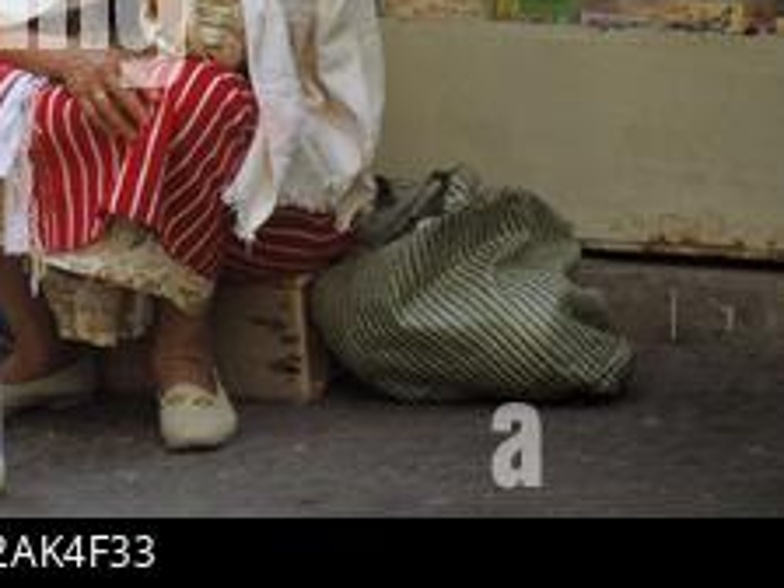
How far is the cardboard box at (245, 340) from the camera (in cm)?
807.6
